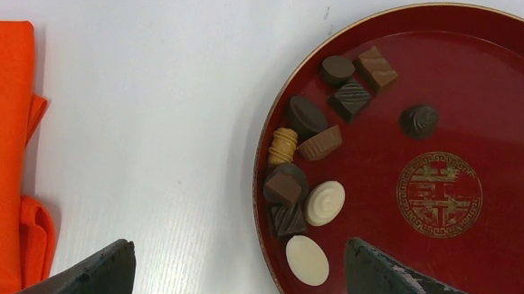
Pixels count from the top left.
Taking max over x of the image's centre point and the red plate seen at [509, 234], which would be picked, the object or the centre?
the object
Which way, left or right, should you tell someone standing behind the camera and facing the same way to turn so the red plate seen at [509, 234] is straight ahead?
right
